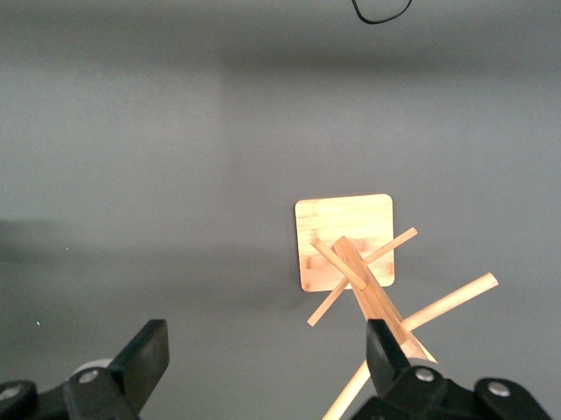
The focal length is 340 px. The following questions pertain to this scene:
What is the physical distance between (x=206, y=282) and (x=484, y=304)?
1.632 feet

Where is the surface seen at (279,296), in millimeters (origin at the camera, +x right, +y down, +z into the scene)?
(-7, 151, 604)

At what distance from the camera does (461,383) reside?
625 mm

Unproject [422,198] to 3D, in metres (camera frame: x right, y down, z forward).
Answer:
(0.236, -0.022, 0.574)

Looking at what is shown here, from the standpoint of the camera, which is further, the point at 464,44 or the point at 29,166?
the point at 29,166

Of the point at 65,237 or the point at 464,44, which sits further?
the point at 65,237

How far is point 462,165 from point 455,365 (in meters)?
0.37

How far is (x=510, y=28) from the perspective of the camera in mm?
531

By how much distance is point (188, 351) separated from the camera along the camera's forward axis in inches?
24.53

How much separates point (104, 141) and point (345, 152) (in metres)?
0.40

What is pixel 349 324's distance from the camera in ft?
2.00

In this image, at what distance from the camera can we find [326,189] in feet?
1.88

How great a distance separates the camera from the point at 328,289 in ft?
1.93

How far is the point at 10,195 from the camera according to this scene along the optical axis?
0.58 m

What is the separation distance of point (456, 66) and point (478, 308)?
41.8 cm

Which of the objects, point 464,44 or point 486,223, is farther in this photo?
point 486,223

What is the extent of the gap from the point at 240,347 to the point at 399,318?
0.41m

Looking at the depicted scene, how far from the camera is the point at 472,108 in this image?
1.804 feet

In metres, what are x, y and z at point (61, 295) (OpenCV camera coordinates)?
(-0.401, 0.153, 0.610)

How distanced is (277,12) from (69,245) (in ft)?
1.74

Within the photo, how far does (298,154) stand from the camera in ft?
1.85
